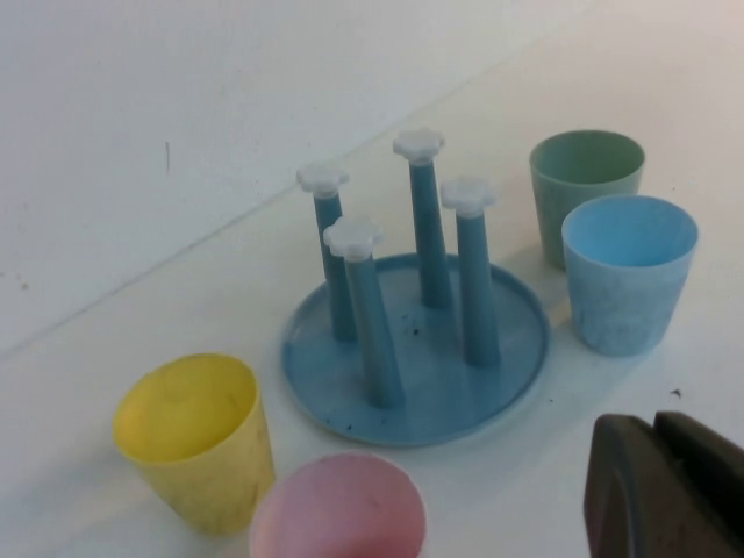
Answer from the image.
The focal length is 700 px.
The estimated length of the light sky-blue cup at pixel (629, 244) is 10.4 cm.
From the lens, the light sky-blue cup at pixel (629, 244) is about 47.6 cm away.
